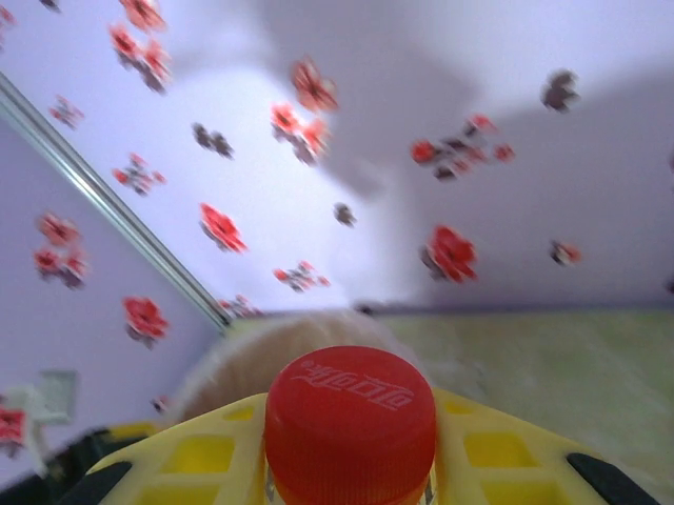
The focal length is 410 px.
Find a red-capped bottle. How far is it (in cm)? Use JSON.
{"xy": [350, 421], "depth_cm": 6.9}
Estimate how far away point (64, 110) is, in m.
0.687
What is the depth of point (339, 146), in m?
0.561
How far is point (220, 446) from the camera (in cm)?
7.0
